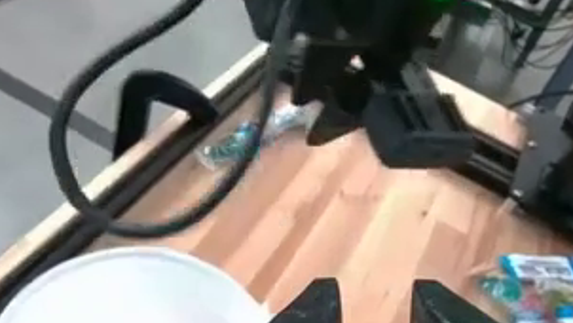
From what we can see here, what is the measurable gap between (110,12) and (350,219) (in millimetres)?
2043

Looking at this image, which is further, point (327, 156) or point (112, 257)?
point (327, 156)

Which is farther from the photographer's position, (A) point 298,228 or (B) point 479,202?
(B) point 479,202

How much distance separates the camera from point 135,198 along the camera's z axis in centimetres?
54.4

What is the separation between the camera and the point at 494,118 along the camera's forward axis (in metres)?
0.787

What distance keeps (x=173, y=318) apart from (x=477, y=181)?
42.0 cm

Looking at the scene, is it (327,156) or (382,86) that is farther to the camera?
(327,156)

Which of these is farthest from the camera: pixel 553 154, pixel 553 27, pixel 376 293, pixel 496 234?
pixel 553 27

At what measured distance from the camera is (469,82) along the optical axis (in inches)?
101.90

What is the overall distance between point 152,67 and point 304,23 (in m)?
2.006

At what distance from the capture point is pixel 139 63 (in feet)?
7.234

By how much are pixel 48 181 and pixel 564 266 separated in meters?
1.446

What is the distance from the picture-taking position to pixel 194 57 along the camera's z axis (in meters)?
2.328

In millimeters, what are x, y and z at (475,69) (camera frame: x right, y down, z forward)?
(836, -404, 2698)

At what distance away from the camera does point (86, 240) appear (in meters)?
0.493

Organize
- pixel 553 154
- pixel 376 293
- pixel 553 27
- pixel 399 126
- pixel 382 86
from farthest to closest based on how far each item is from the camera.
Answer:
pixel 553 27 > pixel 553 154 > pixel 376 293 > pixel 382 86 > pixel 399 126

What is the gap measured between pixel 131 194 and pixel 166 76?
0.134m

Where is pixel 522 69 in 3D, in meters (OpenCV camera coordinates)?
(1.096, -0.425, 2.812)

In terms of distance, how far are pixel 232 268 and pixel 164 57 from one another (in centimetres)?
186.0

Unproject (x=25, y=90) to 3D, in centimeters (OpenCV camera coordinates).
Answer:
(-80.4, -21.7, 196.8)

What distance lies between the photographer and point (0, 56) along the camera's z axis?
2.059m

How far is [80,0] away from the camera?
7.906 feet

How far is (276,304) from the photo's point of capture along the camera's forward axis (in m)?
0.503
